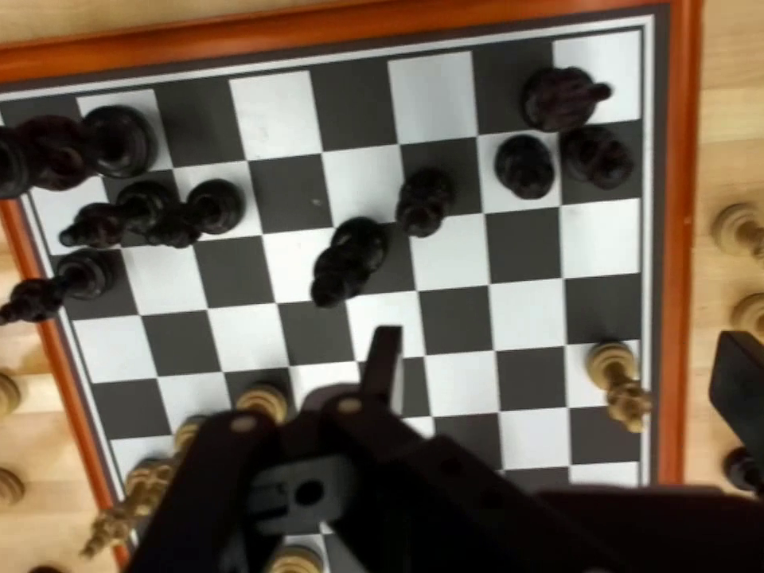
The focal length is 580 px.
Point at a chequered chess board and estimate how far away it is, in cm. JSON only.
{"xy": [310, 124], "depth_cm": 29.3}
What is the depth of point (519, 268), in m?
0.31
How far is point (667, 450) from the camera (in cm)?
34.5
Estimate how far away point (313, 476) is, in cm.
11.1
